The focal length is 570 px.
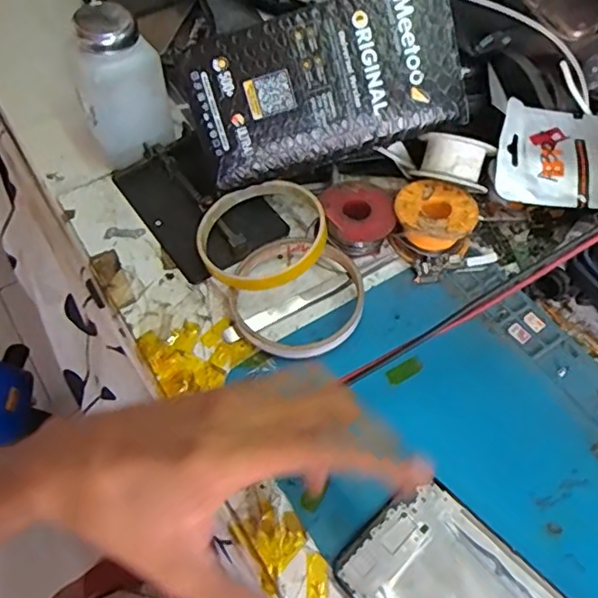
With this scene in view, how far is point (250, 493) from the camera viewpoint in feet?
0.984

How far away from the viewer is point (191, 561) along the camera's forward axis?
0.224 m

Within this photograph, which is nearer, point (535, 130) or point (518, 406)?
point (518, 406)

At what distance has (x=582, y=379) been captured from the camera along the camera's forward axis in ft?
1.122

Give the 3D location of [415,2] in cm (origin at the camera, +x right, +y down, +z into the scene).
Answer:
(7.1, -18.1, 35.0)

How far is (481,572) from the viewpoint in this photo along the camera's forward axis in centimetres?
27.8

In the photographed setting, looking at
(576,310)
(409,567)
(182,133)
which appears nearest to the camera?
(409,567)

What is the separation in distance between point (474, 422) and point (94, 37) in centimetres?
33.4

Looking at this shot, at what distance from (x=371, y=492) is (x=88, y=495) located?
0.141 metres

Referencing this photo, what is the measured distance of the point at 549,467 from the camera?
31.5cm

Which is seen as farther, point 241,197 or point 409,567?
point 241,197

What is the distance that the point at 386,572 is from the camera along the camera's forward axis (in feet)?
0.906

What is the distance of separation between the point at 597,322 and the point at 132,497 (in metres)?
0.299

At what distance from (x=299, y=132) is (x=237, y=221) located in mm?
74

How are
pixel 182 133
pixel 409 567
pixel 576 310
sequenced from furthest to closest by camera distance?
1. pixel 182 133
2. pixel 576 310
3. pixel 409 567

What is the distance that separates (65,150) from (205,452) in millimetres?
315

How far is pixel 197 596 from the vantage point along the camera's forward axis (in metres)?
0.223

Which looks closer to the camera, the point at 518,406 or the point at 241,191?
the point at 518,406

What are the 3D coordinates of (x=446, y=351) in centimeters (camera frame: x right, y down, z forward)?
(9.0, 3.2, 35.0)

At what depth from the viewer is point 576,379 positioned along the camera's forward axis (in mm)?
342

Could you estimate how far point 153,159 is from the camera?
0.425 meters

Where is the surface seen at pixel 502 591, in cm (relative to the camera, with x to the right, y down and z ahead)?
(9.7, 13.9, 27.3)

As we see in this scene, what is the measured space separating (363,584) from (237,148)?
10.40 inches
